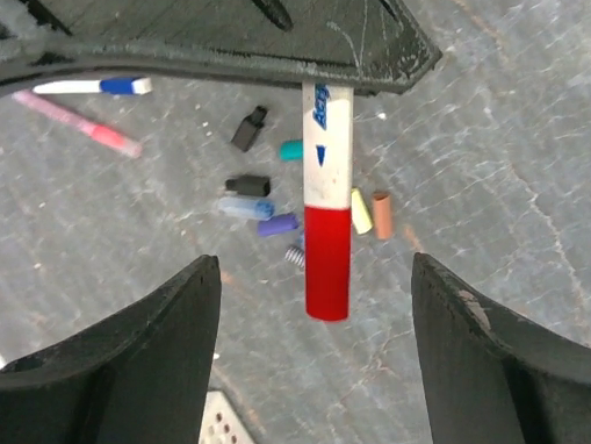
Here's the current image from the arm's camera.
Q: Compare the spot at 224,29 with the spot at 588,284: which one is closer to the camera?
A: the spot at 224,29
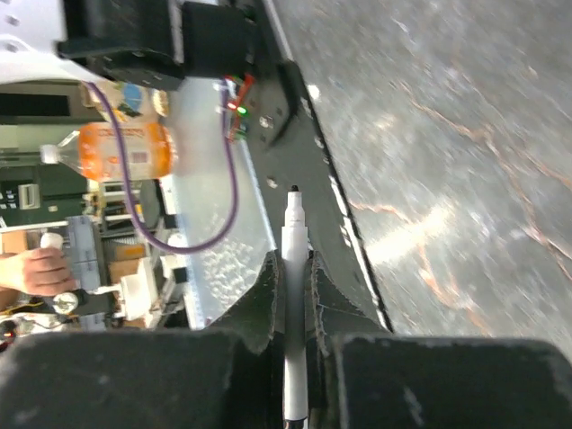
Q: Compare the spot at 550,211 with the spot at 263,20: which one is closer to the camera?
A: the spot at 550,211
